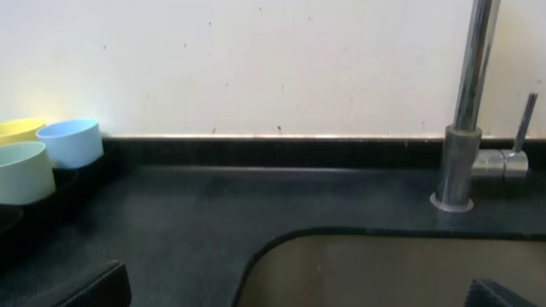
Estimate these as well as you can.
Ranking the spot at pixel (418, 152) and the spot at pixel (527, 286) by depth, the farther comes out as the spot at pixel (418, 152).
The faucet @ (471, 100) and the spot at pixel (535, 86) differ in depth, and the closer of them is the faucet @ (471, 100).
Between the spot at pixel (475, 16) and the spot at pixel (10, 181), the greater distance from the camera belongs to the spot at pixel (10, 181).
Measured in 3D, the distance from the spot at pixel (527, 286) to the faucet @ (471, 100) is 21.8 cm.
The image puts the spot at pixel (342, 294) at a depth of 40.1 cm.
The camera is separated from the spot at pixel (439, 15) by 41.8 cm.
